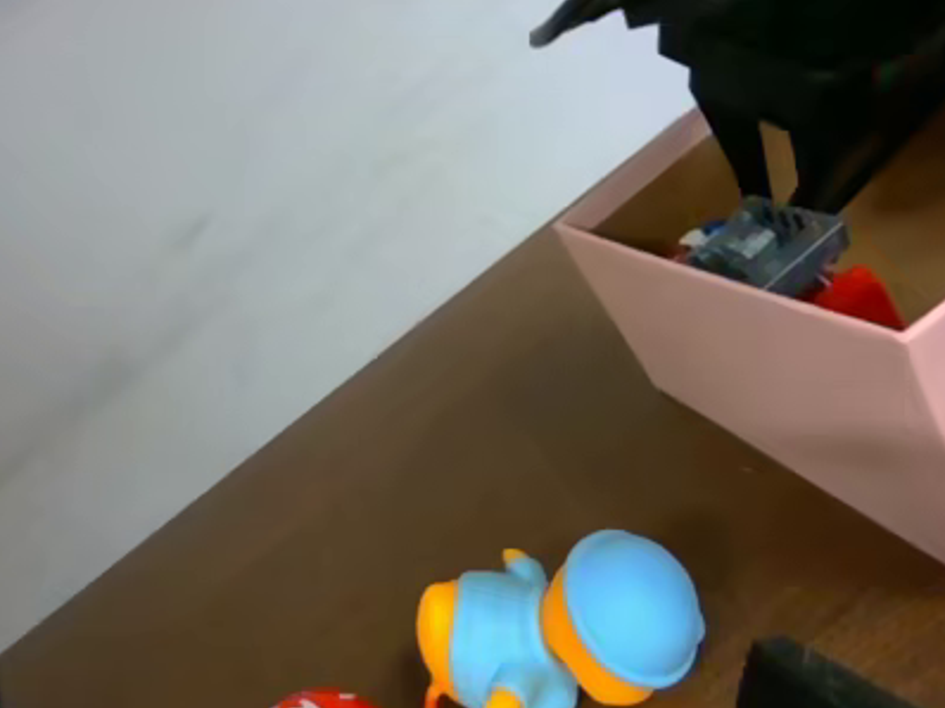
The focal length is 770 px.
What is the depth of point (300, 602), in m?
0.450
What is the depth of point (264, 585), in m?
0.489
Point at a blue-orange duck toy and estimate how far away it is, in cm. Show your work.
Location: (528, 640)
Edges: (424, 657), (696, 600)
Apparent size = sqrt((696 - 424)**2 + (657 - 600)**2) = 278 px
Physical size ~ 10.1 cm
Depth = focal length * physical size / apparent size = 770 * 10.1 / 278 = 28.0 cm
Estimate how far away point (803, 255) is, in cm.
24.9
